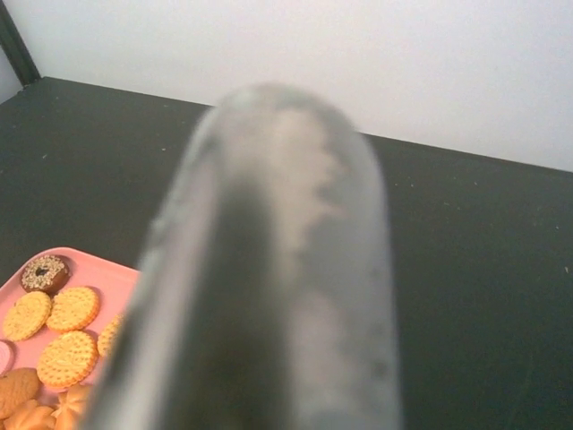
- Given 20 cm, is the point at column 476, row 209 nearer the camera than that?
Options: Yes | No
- No
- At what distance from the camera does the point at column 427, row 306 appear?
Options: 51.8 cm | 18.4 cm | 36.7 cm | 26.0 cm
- 36.7 cm
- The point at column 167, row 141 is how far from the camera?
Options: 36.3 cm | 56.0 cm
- 56.0 cm
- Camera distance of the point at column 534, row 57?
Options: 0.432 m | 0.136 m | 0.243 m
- 0.432 m
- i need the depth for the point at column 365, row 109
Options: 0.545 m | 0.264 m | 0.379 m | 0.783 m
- 0.545 m
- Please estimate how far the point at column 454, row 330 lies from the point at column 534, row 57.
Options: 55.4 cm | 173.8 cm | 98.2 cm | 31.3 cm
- 31.3 cm
